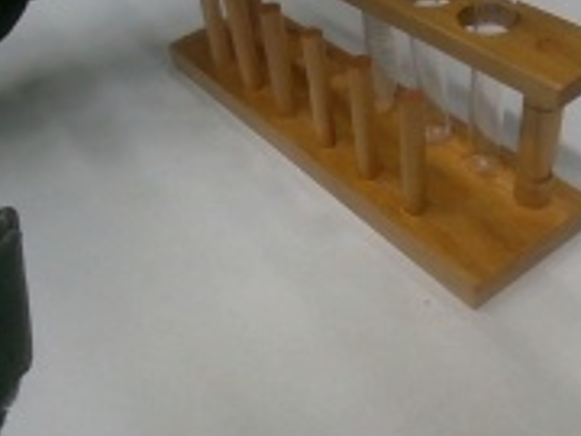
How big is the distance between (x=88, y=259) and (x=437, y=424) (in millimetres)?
164

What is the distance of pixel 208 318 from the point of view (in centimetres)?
27.9

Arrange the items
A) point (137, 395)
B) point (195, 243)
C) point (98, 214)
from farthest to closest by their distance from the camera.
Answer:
point (98, 214) > point (195, 243) > point (137, 395)

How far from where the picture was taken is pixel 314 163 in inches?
12.56

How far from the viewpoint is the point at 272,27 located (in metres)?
0.310

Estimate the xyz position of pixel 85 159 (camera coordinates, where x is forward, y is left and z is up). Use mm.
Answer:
(361, 105, 30)

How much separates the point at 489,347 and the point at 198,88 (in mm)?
223

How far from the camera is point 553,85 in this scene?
22.1cm

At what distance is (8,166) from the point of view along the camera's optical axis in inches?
14.44

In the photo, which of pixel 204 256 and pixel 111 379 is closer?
pixel 111 379

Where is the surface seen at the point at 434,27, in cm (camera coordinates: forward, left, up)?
(25.5, -5.3, 7.0)

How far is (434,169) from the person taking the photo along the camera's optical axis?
11.91 inches

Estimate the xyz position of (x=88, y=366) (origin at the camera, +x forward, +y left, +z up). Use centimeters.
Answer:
(27.0, 7.7, -5.7)

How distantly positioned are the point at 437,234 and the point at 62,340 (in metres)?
0.154

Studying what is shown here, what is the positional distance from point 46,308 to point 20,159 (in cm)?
10.9

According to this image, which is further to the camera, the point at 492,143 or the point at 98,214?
the point at 98,214

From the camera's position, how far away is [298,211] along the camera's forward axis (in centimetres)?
31.6

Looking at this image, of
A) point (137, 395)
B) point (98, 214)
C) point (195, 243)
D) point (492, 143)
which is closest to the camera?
point (137, 395)

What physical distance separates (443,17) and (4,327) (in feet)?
0.705

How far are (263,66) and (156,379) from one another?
6.68 inches

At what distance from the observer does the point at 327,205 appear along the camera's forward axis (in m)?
0.317

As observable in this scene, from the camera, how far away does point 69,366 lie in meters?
0.271
